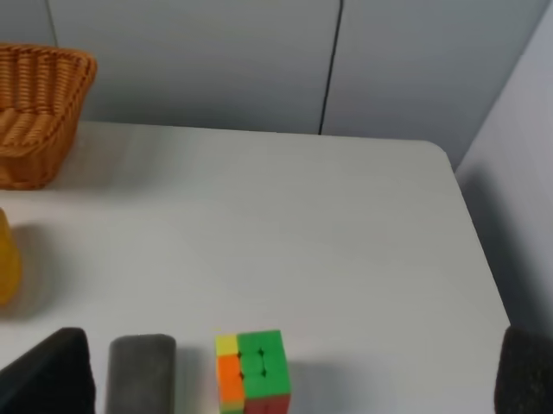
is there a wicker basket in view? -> Yes, there's a wicker basket at the left edge of the table.
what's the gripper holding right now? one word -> Nothing
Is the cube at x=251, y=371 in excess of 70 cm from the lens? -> Nope
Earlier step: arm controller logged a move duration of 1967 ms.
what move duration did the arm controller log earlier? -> The logged move duration was 1967 ms.
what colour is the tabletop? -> The tabletop is white.
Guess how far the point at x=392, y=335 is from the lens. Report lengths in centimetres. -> Roughly 49.1 cm
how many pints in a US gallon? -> 8 pints
